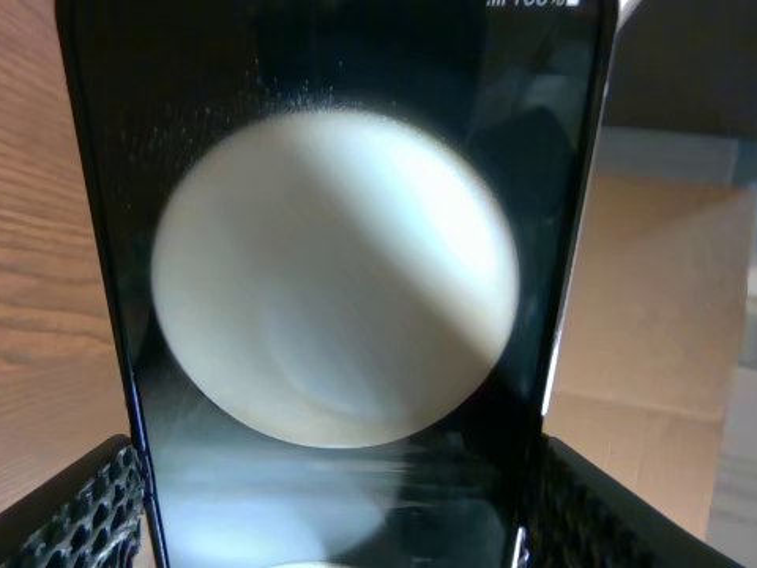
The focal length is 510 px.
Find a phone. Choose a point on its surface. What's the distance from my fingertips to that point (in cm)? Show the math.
Where the fingertips would meet: at (332, 466), depth ≈ 9.5 cm
Phone: at (480, 70), depth ≈ 6.9 cm
Forward = object depth − fingertip depth = 6.9 − 9.5 = -2.6 cm
Right of the fingertips ≈ 2.0 cm
Down from the fingertips ≈ -6.3 cm
Total distance = √(forward² + right² + down²) = √((-2.6)² + 2.0² + (-6.3)²) = 7.1 cm
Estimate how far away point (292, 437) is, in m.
0.089
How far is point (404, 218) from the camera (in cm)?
7.6
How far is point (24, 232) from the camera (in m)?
0.287
